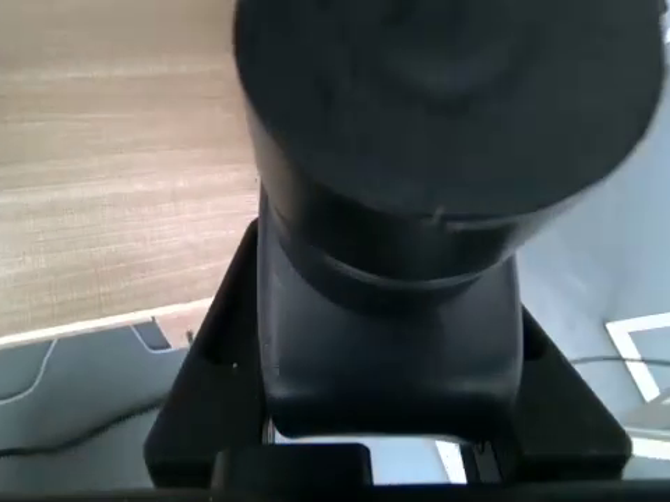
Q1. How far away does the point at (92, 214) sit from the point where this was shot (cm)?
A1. About 43.2 cm

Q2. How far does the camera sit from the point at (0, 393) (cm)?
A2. About 90.1 cm

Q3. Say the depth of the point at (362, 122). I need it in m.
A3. About 0.042 m

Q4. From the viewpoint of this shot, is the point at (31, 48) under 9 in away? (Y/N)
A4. N

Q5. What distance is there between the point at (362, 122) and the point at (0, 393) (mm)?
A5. About 1147 mm

